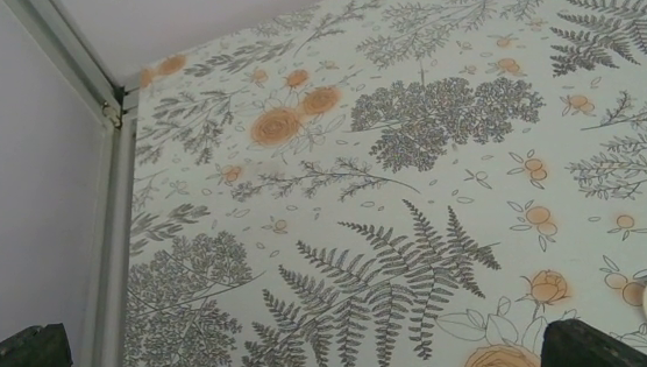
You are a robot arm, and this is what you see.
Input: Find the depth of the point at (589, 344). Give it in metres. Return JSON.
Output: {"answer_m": 0.083}
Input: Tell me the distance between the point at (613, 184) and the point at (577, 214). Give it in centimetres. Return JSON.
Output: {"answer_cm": 2.9}
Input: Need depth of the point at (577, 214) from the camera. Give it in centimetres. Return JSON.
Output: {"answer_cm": 28.9}
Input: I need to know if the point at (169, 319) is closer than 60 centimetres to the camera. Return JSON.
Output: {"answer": true}
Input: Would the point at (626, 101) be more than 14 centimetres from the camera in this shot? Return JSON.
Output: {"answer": true}
